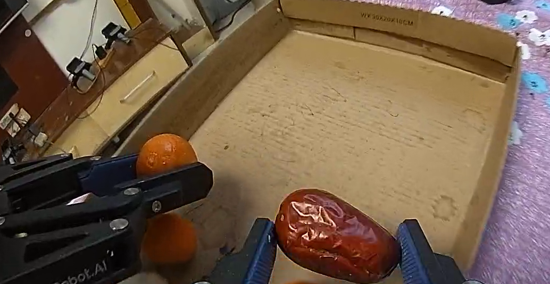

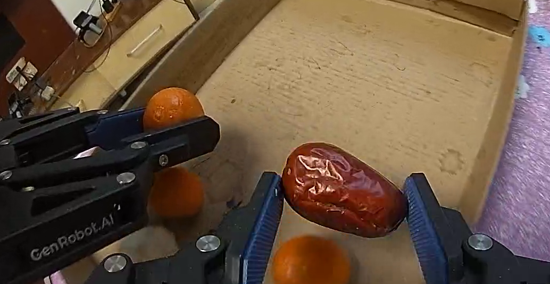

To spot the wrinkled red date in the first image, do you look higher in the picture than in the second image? no
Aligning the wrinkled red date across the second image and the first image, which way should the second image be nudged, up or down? down
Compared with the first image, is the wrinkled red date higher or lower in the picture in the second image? higher
